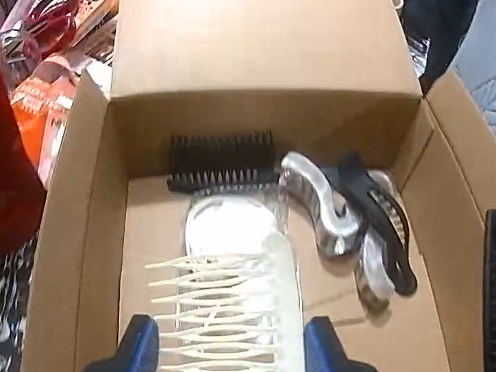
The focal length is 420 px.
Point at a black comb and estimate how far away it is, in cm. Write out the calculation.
Location: (238, 162)
Edge pixels: (220, 136), (223, 192)
Apparent size = sqrt((223 - 220)^2 + (192 - 136)^2) = 56 px
Physical size ≈ 4.4 cm
Distance from the camera = focal length * physical size / apparent size = 420 * 4.4 / 56 = 33.0 cm
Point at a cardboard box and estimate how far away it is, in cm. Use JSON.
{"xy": [257, 17], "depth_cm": 30.4}
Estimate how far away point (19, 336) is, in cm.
28.5
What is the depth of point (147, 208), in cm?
33.6
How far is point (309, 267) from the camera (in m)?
0.31
